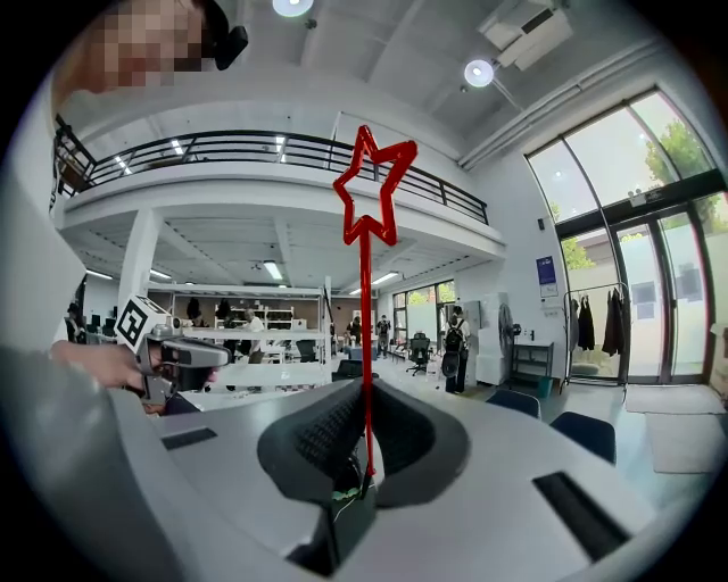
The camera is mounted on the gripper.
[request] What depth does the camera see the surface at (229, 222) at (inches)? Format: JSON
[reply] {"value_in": 88.3}
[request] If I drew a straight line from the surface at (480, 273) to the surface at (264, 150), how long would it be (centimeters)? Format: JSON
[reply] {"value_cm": 506.9}
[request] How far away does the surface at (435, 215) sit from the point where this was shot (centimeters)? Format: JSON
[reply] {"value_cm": 236.9}
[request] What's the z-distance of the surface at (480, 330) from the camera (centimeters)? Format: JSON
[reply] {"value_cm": 323.3}
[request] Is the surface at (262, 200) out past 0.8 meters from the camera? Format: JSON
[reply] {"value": true}
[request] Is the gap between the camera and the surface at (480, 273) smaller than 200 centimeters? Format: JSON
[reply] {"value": false}
